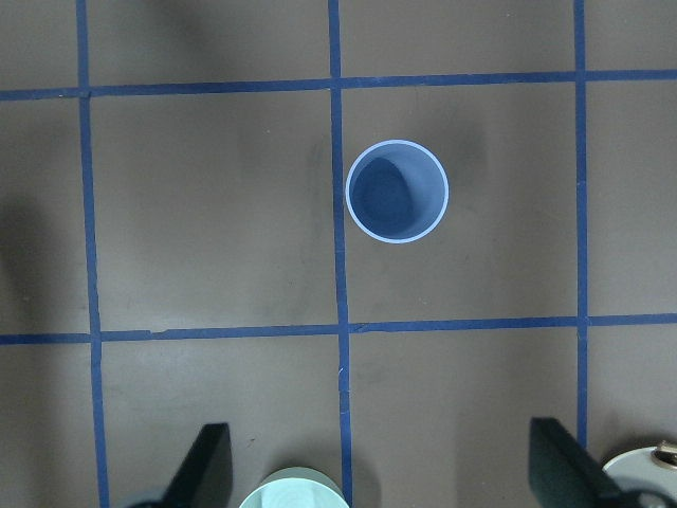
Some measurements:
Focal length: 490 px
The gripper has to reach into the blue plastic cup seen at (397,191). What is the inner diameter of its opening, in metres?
0.072
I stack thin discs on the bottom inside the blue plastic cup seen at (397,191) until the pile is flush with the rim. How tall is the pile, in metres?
0.102
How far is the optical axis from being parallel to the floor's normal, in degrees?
4
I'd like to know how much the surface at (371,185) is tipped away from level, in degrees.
7
